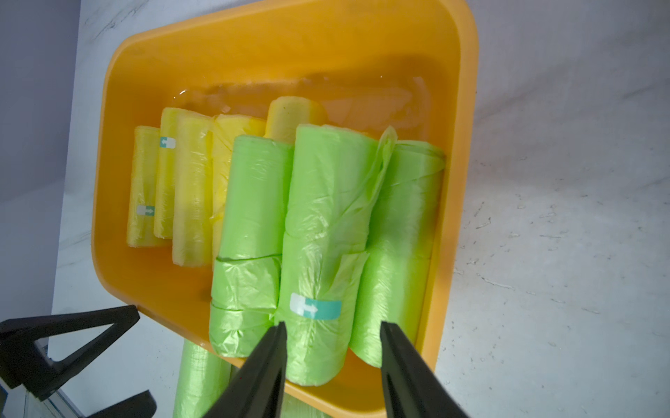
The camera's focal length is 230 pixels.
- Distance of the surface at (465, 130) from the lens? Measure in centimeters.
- It's roughly 11.8 centimeters from the lens.
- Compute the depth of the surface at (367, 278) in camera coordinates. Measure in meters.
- Close to 0.144 meters.
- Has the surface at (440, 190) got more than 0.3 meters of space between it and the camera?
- Nope
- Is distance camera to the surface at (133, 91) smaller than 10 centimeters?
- Nope
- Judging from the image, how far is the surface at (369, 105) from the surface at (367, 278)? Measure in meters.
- roughly 0.140 meters
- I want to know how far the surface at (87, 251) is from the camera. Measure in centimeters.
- It's 40.4 centimeters away.
